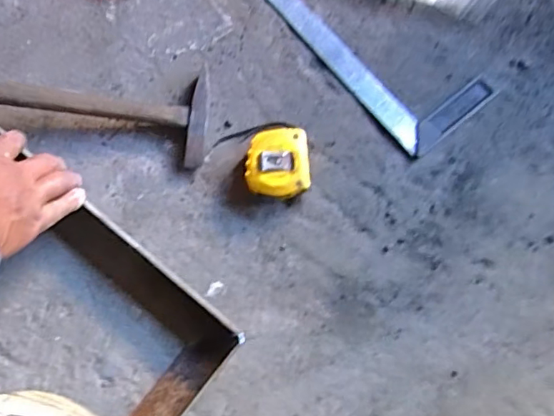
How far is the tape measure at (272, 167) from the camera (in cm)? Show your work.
Endpoints: (278, 125), (278, 199)
True size ≈ 7.1 cm
Apparent size = 199 − 125 = 74 px
Focal length ≈ 530 px
Depth = focal length × true size ÷ apparent size = 530 × 7.1 ÷ 74 = 50.9 cm
